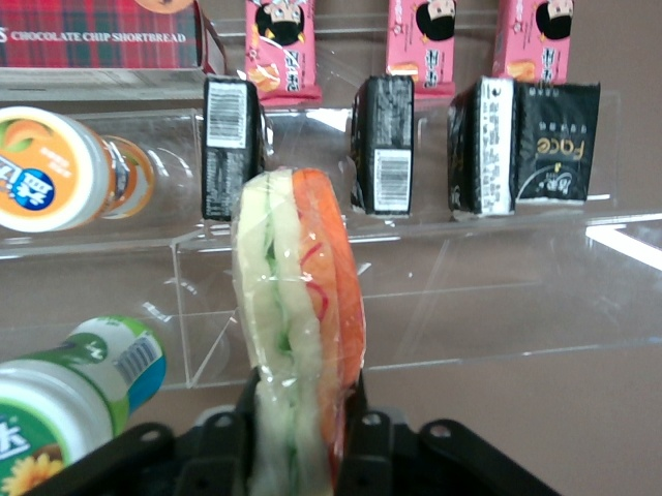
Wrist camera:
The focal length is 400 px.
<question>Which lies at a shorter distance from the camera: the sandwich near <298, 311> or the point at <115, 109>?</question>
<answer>The closer one is the sandwich near <298, 311>.</answer>
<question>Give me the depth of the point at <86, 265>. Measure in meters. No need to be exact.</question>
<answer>The depth is 0.34 m.</answer>
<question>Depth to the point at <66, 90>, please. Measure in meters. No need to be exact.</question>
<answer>Looks like 0.26 m.</answer>
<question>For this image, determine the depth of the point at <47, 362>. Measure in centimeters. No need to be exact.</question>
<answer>The depth is 14 cm.</answer>
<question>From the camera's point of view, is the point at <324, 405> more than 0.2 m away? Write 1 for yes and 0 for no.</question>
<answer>0</answer>
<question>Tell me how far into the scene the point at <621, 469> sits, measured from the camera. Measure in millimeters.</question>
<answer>Approximately 403 mm.</answer>
